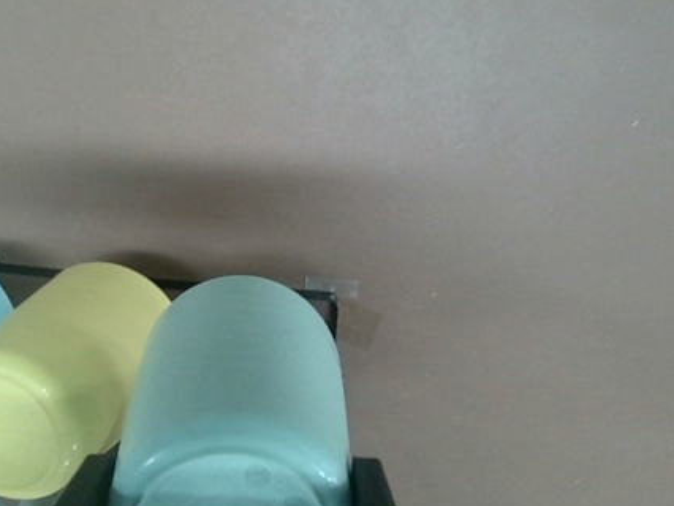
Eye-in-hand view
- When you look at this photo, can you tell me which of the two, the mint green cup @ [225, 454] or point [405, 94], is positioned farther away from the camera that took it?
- Point [405, 94]
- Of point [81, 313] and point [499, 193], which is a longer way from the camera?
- Point [499, 193]
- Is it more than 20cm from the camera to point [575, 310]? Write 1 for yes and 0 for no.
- 1
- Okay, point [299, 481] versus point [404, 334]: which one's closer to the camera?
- Point [299, 481]
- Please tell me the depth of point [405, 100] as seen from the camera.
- Approximately 32.7cm
